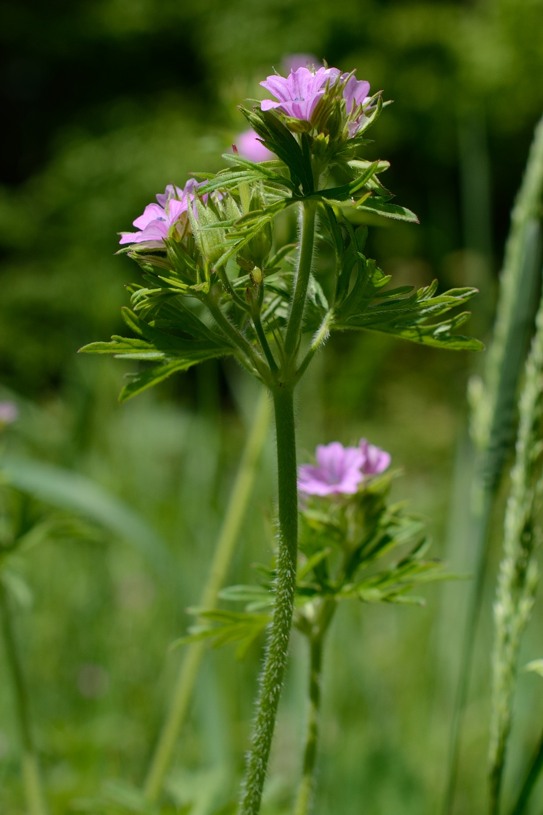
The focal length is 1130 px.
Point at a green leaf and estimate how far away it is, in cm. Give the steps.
Pixel: (404, 309)
Edges: (347, 297), (482, 344)
Apparent span = √((482 - 347)² + (344 - 297)²) = 143 px
Actual span ≈ 2.6 cm
Distance from the camera = focal length · actual span / apparent span = 1130 · 2.6 / 143 = 20.5 cm
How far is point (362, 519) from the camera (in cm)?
24.2
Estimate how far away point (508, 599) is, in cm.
23.8
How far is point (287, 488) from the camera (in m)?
0.193
